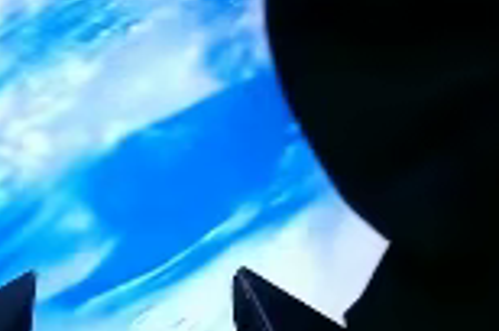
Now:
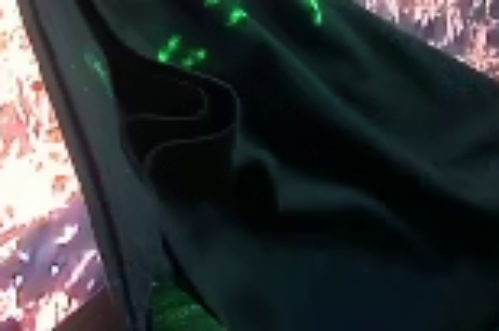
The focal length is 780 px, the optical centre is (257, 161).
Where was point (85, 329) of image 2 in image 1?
on the gripper
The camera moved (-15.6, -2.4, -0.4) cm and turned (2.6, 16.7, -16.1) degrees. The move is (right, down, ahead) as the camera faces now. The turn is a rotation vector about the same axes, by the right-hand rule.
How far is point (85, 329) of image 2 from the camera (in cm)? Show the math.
Same point in image 1: it moves with the camera, so can't triangulate
Estimated depth ≈ 12.8 cm
